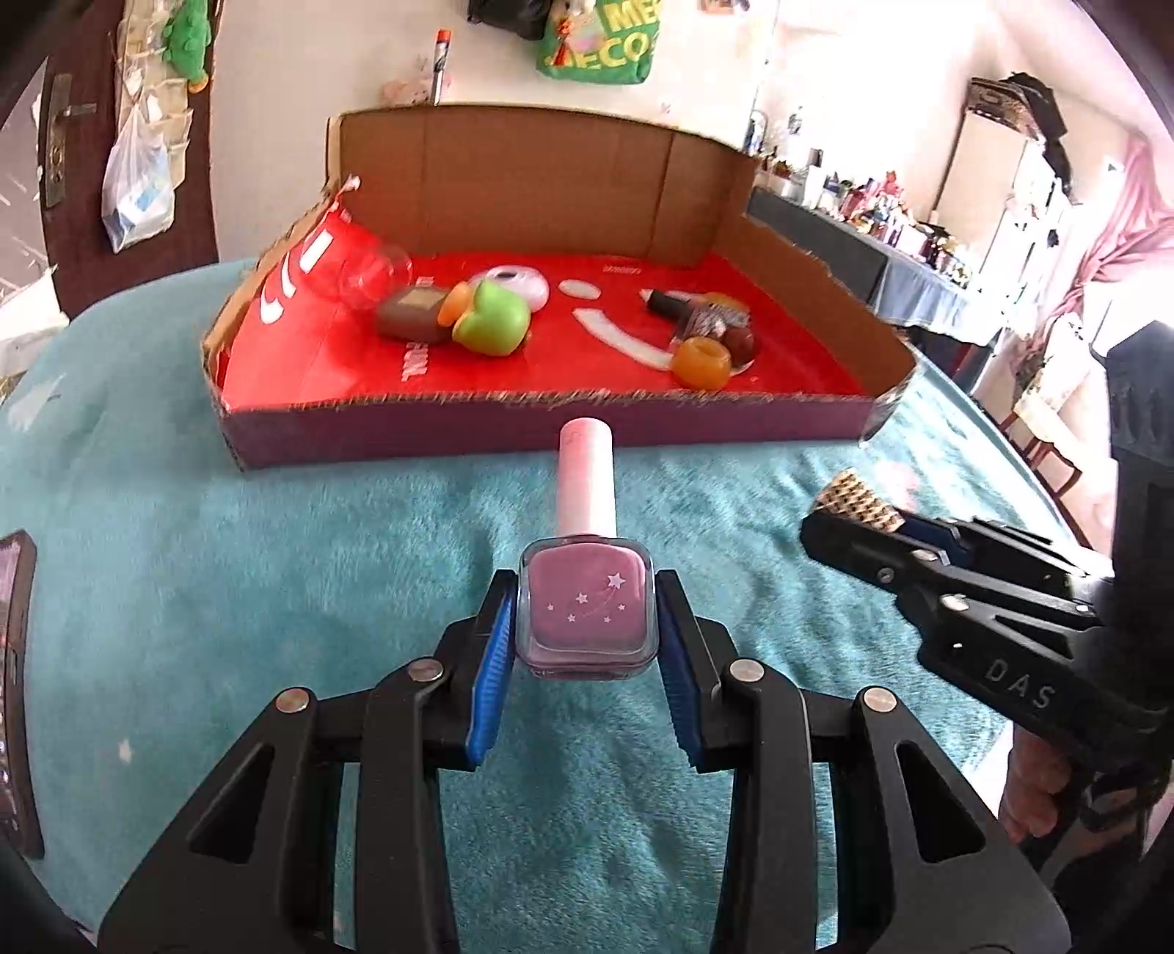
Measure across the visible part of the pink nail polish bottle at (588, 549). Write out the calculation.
Real size ~ 3.1 cm
Edges: (525, 549), (646, 549)
Apparent size = 646 - 525 = 121 px
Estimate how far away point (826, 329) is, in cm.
28.2
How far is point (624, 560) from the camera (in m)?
0.112
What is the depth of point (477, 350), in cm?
23.2
